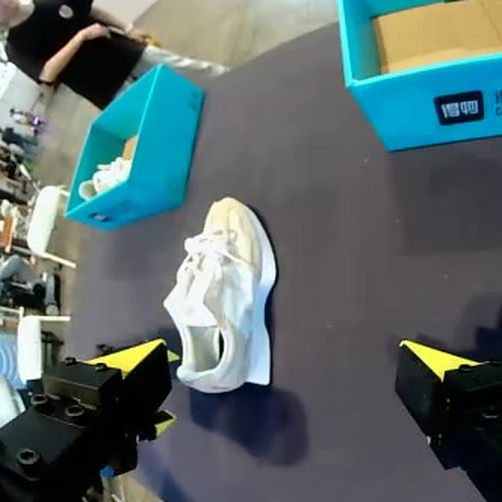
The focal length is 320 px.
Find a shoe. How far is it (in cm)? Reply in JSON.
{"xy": [213, 304], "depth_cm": 37.0}
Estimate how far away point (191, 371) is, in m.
0.367
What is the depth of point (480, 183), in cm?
32.6
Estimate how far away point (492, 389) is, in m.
0.067
